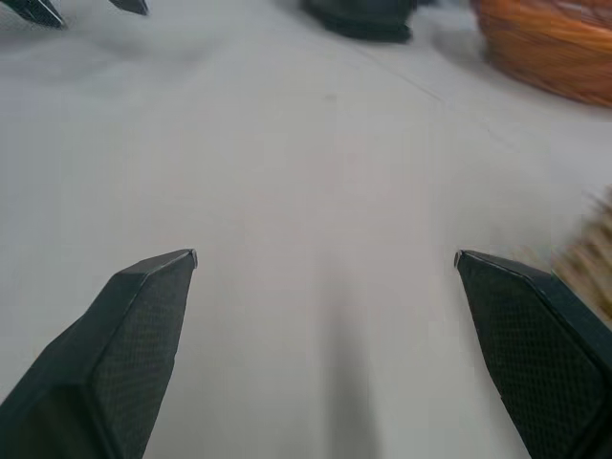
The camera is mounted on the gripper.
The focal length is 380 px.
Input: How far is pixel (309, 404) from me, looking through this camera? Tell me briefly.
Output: It's about 141 millimeters away.
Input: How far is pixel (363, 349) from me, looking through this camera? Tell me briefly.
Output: It's about 162 millimeters away.
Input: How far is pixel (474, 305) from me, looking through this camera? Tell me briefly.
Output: It's about 91 millimeters away.
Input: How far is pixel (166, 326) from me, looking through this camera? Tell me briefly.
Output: It's about 80 millimeters away.
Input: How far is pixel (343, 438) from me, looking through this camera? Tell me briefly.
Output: It's about 134 millimeters away.
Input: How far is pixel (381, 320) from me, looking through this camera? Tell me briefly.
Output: It's about 173 millimeters away.
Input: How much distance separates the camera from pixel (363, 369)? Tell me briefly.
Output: Looks like 155 millimeters.
